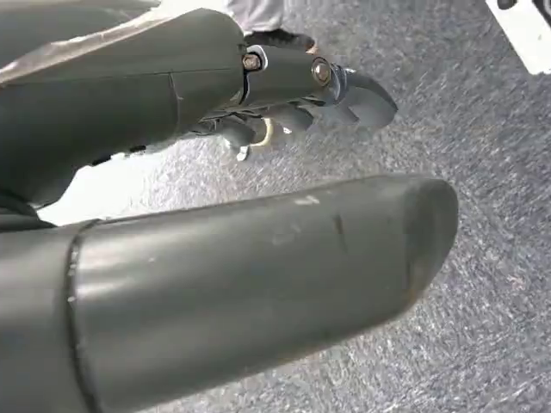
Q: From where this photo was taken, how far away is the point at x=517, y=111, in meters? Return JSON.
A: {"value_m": 0.591}
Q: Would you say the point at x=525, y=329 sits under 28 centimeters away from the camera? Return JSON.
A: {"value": false}
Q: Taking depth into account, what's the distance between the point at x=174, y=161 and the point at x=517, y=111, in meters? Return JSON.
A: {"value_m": 1.184}
